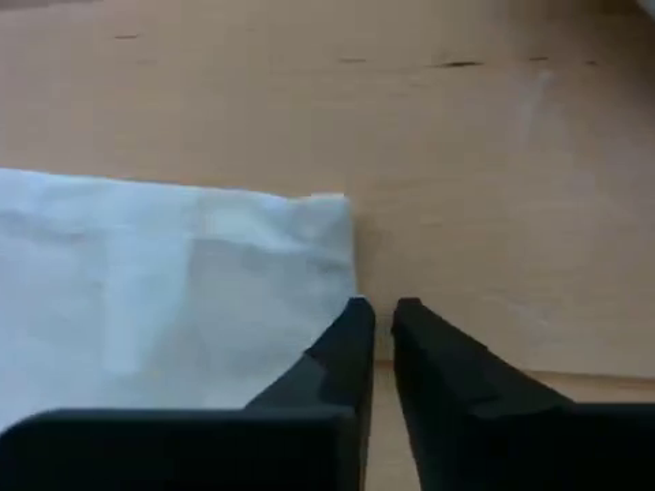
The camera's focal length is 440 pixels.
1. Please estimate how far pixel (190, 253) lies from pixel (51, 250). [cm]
Just about 4.6 cm.
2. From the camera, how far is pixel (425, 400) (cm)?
About 7.7 cm.
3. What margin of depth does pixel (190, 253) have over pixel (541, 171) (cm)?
2.4 cm, approximately.
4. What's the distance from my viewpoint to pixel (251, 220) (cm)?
Somewhere near 11.7 cm.
